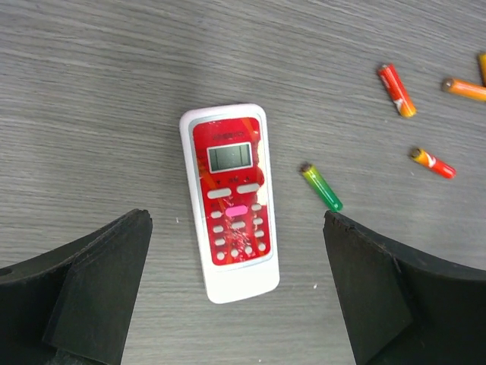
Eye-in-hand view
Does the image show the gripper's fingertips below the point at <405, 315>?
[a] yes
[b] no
b
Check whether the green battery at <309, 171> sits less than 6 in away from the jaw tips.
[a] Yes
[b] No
a
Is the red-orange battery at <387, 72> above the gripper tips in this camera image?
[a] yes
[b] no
a
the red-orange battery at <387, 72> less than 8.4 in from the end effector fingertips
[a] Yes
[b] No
a
